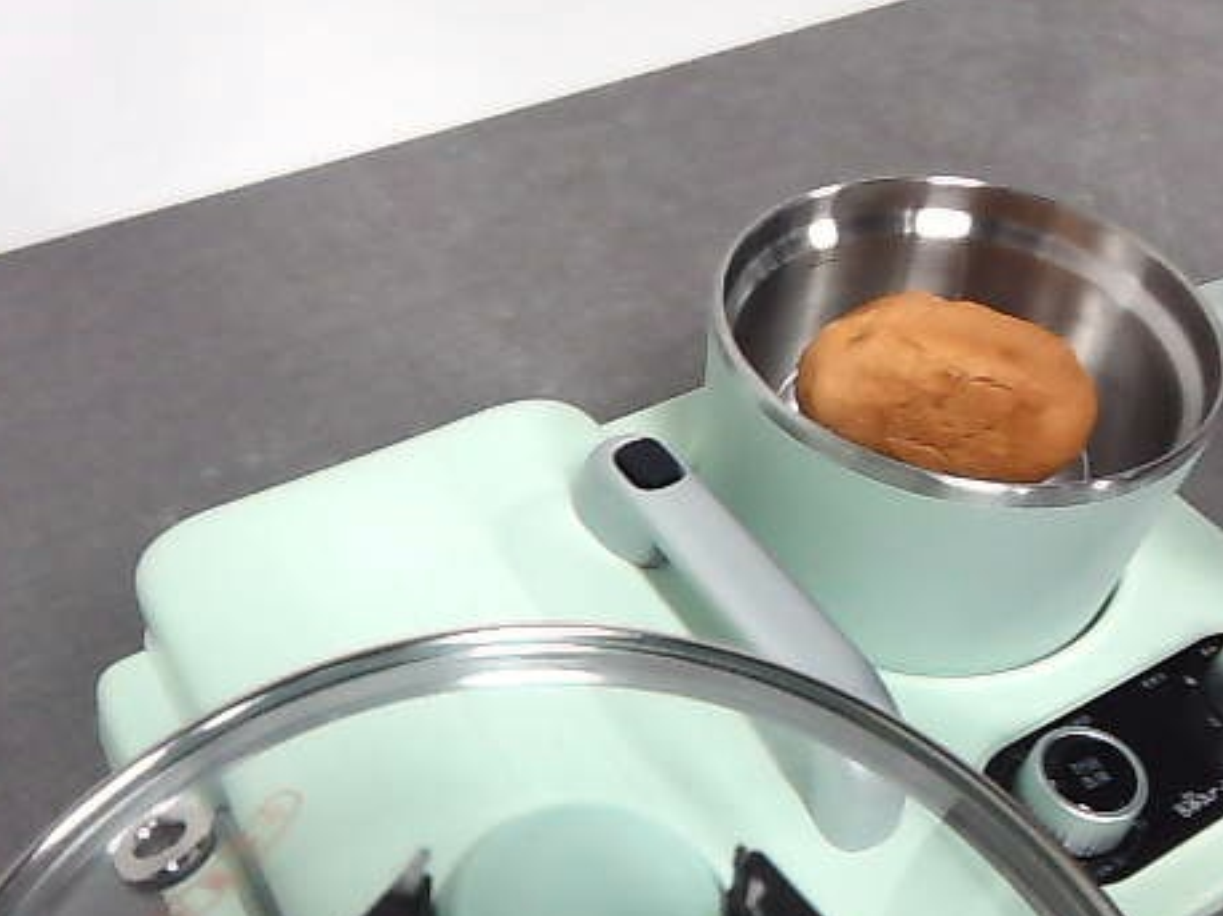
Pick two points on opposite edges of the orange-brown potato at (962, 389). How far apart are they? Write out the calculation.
Physical span ≈ 8.9 cm
Endpoints: (812, 339), (1090, 432)
Span in pixels = √((1090 - 812)² + (432 - 339)²) = 293 px
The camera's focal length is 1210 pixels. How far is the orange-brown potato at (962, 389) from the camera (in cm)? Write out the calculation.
Distance from the camera = focal length × physical span / span in pixels = 1210 × 8.9 / 293 = 36.8 cm
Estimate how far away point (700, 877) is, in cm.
11.2
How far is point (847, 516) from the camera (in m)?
0.354
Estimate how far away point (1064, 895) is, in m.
0.169
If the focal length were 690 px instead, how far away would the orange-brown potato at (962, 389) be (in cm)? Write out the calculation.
Distance from the camera = focal length × physical span / span in pixels = 690 × 8.9 / 293 = 21.0 cm
